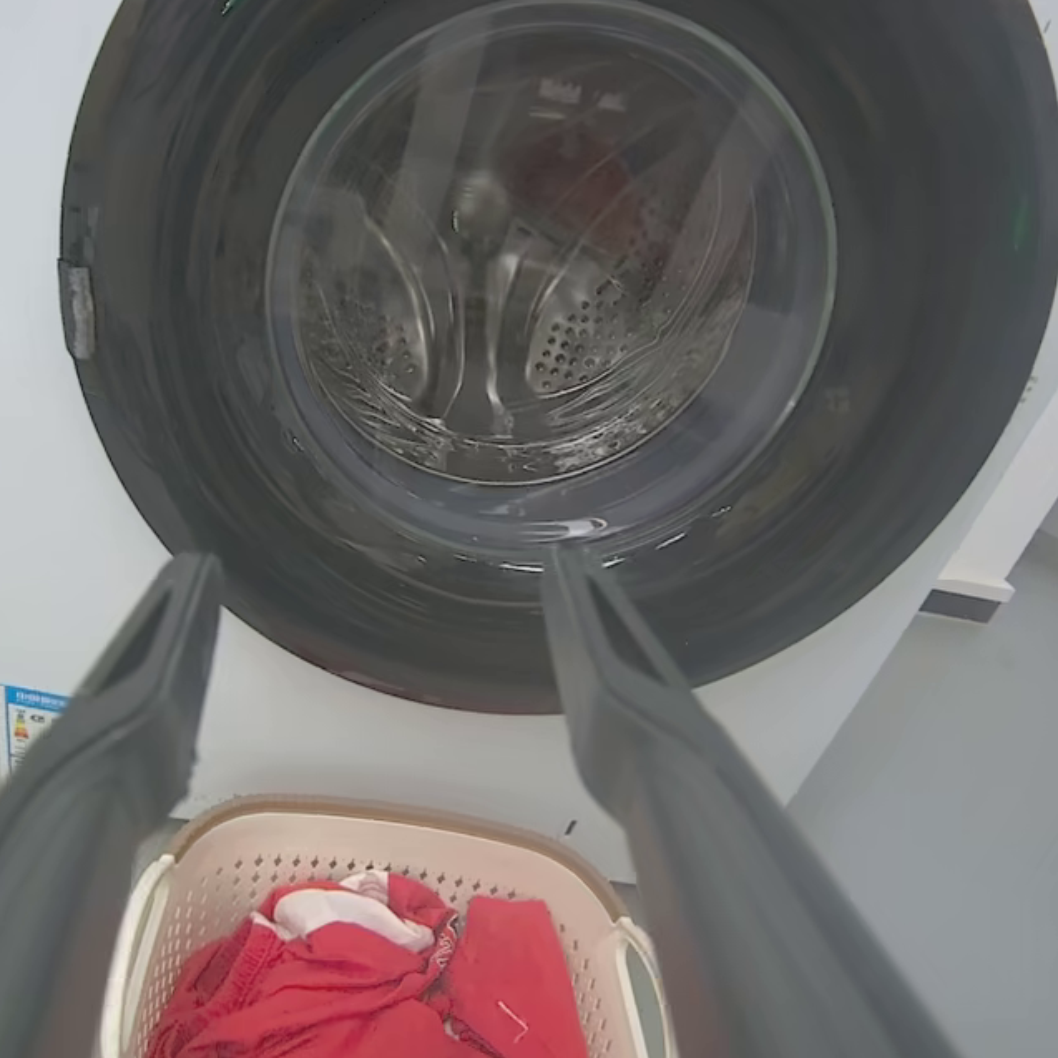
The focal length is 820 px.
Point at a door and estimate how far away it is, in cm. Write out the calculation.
Position in the image: (939, 241)
Opposite edges: (65, 328), (1043, 328)
Span in pixels = 1043 - 65 = 978 px
Physical span: about 48.7 cm
Depth = focal length * physical span / span in pixels = 820 * 48.7 / 978 = 40.8 cm
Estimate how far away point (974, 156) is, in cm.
36.3
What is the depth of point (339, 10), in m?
0.360
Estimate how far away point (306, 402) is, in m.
0.490
